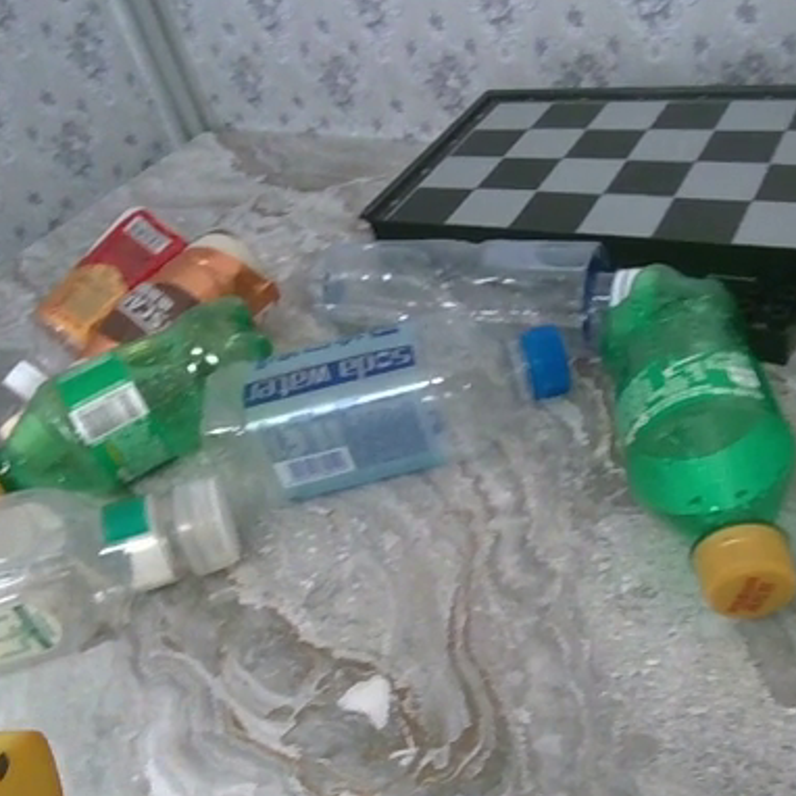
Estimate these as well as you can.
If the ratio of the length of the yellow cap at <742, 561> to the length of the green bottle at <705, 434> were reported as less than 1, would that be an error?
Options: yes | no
no
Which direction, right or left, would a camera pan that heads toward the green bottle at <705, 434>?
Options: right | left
right
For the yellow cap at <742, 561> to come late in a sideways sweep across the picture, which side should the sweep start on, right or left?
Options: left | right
left
